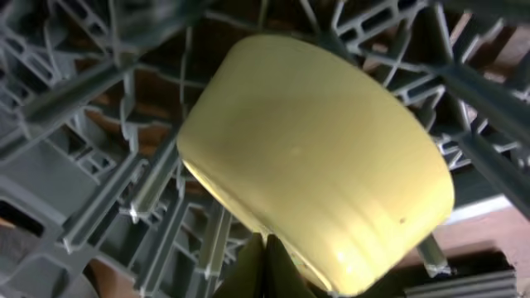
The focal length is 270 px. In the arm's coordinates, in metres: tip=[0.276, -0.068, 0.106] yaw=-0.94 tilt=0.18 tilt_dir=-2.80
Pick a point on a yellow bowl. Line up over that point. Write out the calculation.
Yellow bowl: pixel (306, 149)
Going straight down, the gripper lands at: (271, 115)
Gap right in the picture ≈ 0.014 m
Gap up in the picture ≈ 0.032 m (measured parallel to the ground, though from here the point appears below the landing spot)
Picture right, in the arm's axes = (cos(yaw), sin(yaw)) = (cos(-0.94), sin(-0.94)) = (0.590, -0.808)
Picture up, in the arm's axes = (-sin(yaw), cos(yaw)) = (0.808, 0.590)
Move = gap right * picture right + gap up * picture up = 0.014 * (0.590, -0.808) + 0.032 * (0.808, 0.590) = (0.034, 0.008) m
New position = tip + move = (0.276, -0.068) + (0.034, 0.008) = (0.310, -0.060) m
Length of the move = sqrt(0.034^2 + 0.008^2) = 0.035 m
Lined up before moving (within 0.02 m)? 0.035 >= 0.02, so no
